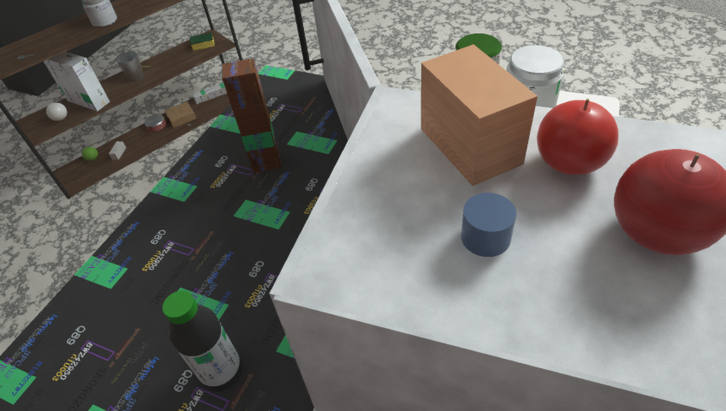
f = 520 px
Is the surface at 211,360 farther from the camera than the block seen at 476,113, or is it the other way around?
the surface at 211,360
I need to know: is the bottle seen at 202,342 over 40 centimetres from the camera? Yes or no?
yes
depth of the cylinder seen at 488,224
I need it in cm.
39.0 centimetres
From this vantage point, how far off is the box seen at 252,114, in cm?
76.2 centimetres
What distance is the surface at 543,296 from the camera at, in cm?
38.1 centimetres
